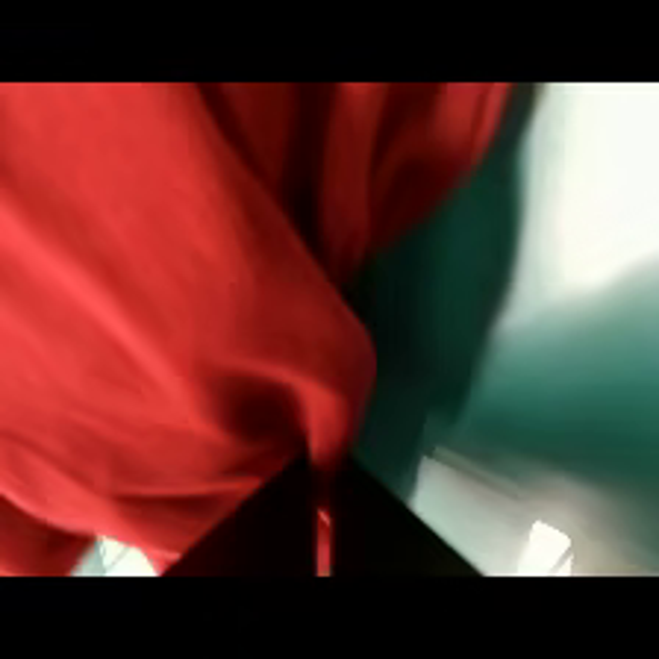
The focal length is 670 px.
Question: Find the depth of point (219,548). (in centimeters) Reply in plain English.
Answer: The estimated depth of point (219,548) from the camera is 11.2 cm.

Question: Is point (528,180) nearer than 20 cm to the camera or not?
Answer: yes

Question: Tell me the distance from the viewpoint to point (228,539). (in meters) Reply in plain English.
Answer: Looking through the camera, point (228,539) is about 0.115 m away.

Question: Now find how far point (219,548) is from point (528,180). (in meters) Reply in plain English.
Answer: Measured in 3D, the distance from point (528,180) to point (219,548) is 0.077 m.

